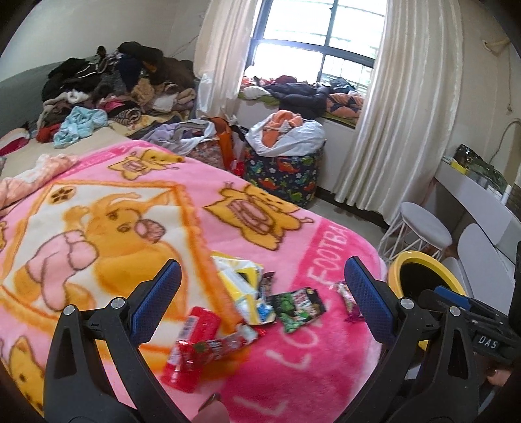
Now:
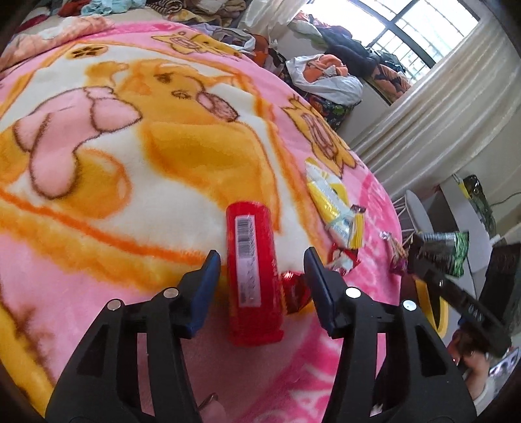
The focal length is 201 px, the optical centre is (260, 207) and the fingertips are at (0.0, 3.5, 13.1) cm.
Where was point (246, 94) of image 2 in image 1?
[173, 208]
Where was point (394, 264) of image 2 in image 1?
[350, 312]
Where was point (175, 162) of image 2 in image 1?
[116, 286]
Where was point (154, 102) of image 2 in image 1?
[106, 240]
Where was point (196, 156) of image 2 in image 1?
[127, 280]
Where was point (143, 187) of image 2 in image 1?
[101, 302]
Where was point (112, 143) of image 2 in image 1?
[82, 278]
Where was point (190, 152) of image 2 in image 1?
[123, 278]
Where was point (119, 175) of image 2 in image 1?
[88, 297]
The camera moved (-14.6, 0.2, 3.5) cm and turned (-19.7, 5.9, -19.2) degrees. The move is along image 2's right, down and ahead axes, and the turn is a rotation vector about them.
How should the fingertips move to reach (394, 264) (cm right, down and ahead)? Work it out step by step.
Match in image 1: (350, 312)
Lens distortion: too large to triangulate
Depth ≈ 24.3 cm
Right of the camera ≈ 20.2 cm
Down from the camera ≈ 8.6 cm
From the fingertips = (right, down, depth) - fingertips = (20.2, 8.6, 24.3) - (0.0, 3.5, 13.1) = (20.2, 5.1, 11.2) cm
Would the fingertips close on that exact spot? no
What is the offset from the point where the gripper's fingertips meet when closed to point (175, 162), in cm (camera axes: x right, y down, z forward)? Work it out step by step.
Match in image 1: (116, 286)
Lens distortion: too large to triangulate
Depth ≈ 14.6 cm
Right of the camera ≈ -6.7 cm
Down from the camera ≈ -3.5 cm
From the fingertips = (right, down, depth) - fingertips = (-6.7, -3.5, 14.6) - (0.0, 3.5, 13.1) = (-6.7, -7.0, 1.5) cm
Would the fingertips close on that exact spot? no
